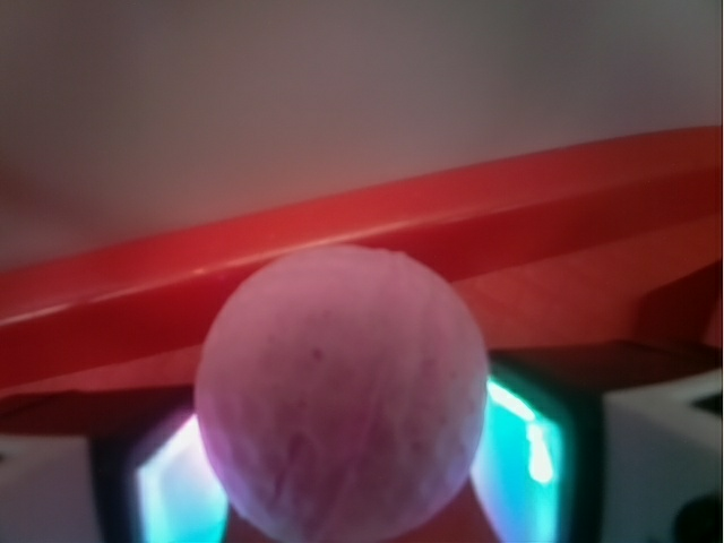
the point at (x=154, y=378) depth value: 8.1 cm
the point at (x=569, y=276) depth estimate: 8.6 cm
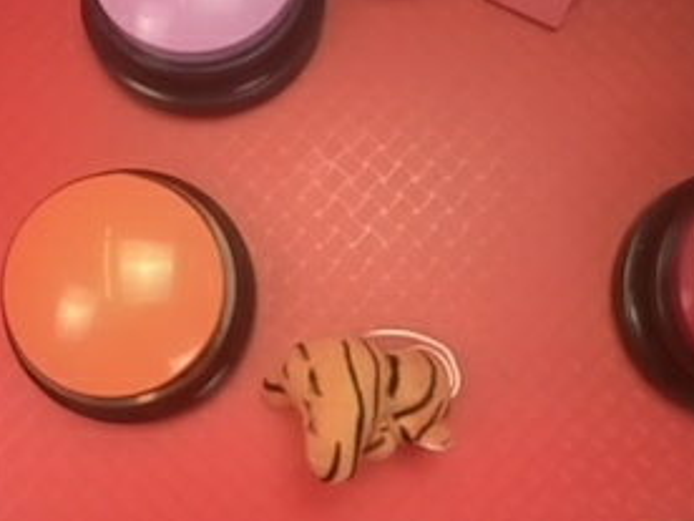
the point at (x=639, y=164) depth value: 30.8 cm
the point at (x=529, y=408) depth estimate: 28.8 cm
